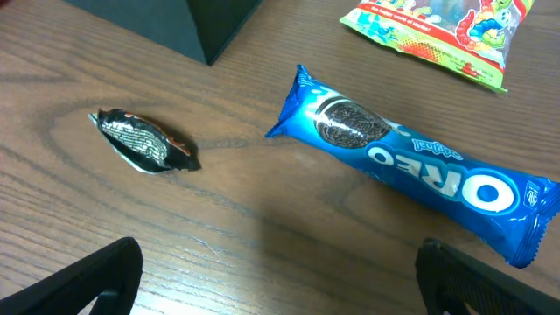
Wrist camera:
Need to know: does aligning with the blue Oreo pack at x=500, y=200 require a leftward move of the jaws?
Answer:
No.
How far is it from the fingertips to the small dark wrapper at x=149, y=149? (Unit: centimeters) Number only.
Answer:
13.4
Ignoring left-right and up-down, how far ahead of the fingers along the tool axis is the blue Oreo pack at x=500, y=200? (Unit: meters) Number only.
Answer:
0.066
